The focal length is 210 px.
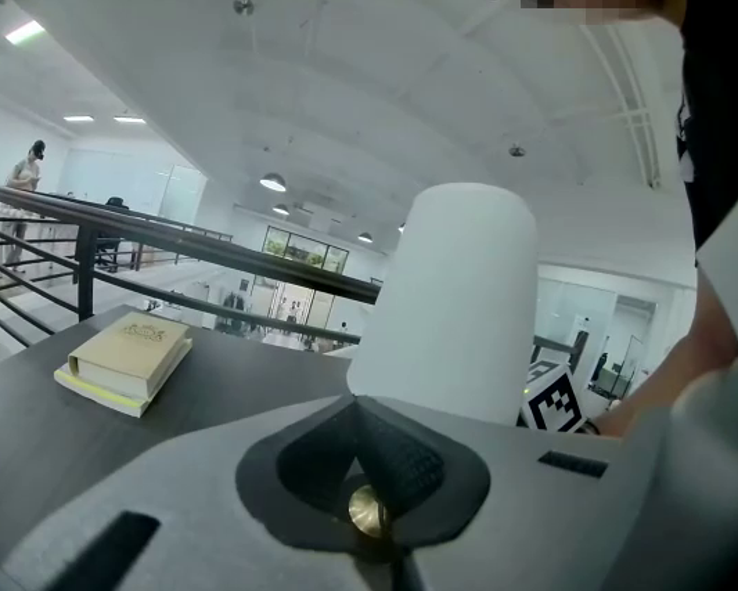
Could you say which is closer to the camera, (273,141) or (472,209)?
(472,209)

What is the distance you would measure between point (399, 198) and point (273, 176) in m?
3.21

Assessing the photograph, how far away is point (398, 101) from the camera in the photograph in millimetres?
2445

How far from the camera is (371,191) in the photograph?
16.777 feet

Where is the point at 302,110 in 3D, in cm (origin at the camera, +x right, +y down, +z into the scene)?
(-110.2, -323.9, 281.7)

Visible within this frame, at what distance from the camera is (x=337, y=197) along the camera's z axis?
5.62 meters

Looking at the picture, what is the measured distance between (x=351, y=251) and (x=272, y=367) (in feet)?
22.36

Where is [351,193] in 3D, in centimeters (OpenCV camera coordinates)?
(-46.3, -278.6, 532.5)

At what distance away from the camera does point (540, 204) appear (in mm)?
3124

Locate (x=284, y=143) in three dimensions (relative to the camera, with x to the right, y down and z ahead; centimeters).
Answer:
(-175.9, -327.5, 368.0)

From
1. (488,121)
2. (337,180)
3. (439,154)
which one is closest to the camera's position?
(488,121)

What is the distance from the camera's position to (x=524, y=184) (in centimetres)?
333.0

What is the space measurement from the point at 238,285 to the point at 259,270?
24.204ft

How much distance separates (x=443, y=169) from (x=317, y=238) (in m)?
4.31

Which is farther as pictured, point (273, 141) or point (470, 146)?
point (273, 141)

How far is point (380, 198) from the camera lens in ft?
17.56

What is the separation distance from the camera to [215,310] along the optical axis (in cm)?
63.6

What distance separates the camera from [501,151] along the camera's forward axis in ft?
9.09

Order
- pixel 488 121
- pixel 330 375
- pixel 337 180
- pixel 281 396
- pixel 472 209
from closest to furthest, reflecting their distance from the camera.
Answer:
pixel 472 209 < pixel 281 396 < pixel 330 375 < pixel 488 121 < pixel 337 180

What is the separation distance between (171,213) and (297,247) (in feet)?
12.00

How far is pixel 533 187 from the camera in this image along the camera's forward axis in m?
3.19

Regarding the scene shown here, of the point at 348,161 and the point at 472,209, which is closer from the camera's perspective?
the point at 472,209

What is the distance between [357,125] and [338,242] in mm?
4068
